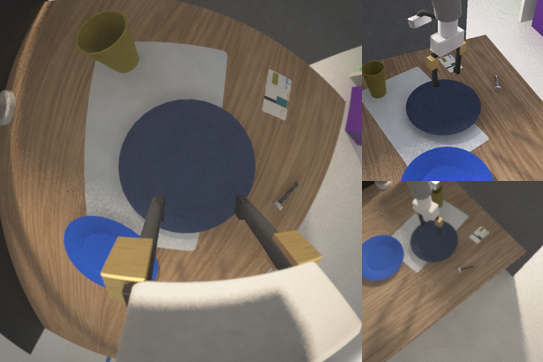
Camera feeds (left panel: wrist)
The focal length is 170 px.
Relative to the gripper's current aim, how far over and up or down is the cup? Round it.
0.13 meters to the left, 0.22 meters up

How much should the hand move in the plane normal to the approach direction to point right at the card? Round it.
0.16 meters to the right, 0.15 meters up

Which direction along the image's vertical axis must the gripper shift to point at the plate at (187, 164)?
up

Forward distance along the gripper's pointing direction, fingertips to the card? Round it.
roughly 0.12 meters

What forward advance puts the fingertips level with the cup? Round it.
roughly 0.07 meters

